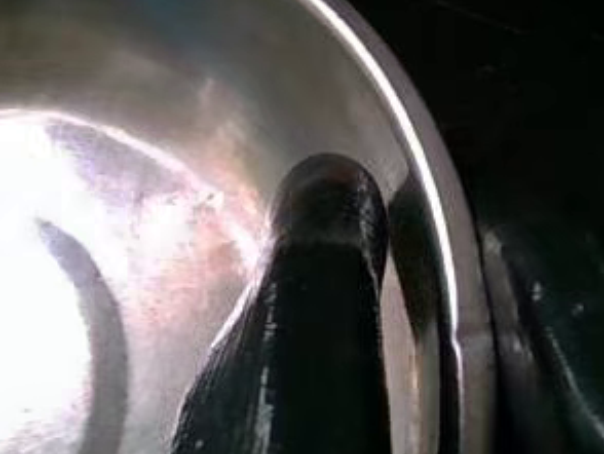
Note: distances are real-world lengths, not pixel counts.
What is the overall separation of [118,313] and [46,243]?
23mm

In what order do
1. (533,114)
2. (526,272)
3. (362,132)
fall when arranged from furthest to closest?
(533,114) > (362,132) > (526,272)

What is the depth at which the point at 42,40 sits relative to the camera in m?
0.16

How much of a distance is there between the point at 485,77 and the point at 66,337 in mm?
81

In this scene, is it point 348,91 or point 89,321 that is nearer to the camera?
point 348,91

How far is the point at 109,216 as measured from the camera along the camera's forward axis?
0.14 metres

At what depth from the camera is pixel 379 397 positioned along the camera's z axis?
6.5 cm

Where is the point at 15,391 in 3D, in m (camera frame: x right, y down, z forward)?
(-0.044, 0.025, 0.127)

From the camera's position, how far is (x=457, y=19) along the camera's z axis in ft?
0.48

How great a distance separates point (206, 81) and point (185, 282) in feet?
0.11

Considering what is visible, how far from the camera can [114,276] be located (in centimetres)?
13.7

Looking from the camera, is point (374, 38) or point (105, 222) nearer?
point (374, 38)

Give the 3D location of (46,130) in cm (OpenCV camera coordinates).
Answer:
(-5.0, -1.9, 15.9)

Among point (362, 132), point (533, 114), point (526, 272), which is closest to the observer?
point (526, 272)

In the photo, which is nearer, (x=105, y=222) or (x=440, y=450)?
(x=440, y=450)

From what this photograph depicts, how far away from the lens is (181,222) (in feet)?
0.45

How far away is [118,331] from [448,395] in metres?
0.07

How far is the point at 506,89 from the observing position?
0.439 ft

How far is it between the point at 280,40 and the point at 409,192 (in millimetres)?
41

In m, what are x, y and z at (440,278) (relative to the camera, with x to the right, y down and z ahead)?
(0.014, 0.005, 0.083)

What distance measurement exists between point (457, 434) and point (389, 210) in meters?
0.04

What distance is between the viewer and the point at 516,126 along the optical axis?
0.423 ft

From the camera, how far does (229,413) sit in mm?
65
